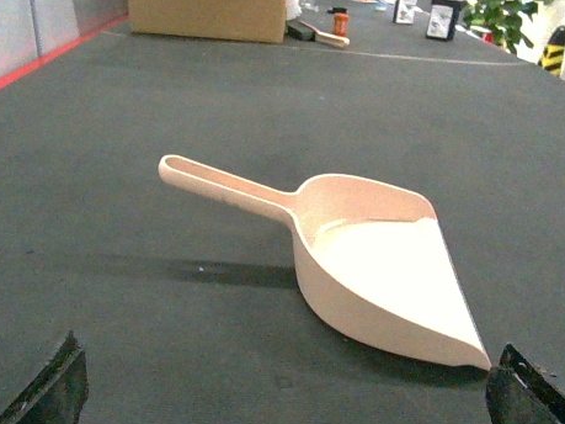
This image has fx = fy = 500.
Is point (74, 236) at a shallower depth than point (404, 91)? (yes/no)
Yes.
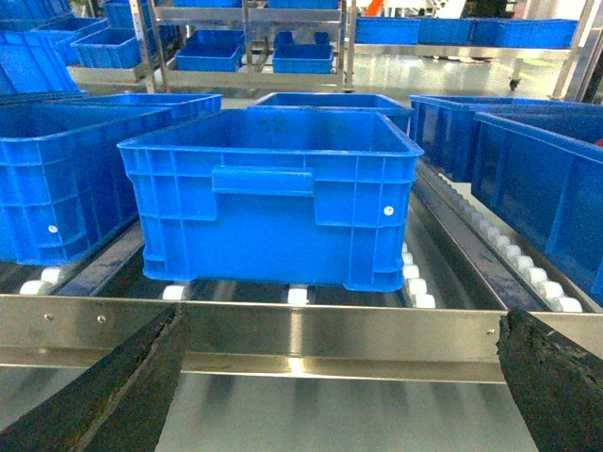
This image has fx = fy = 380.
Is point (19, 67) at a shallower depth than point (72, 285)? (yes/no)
No.
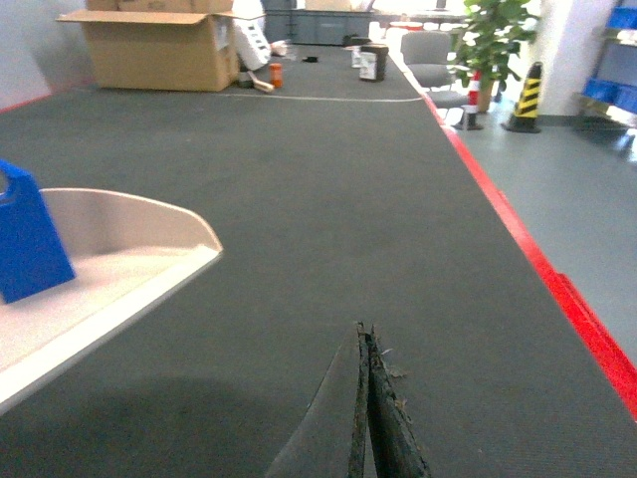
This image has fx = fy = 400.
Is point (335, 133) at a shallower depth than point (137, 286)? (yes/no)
No.
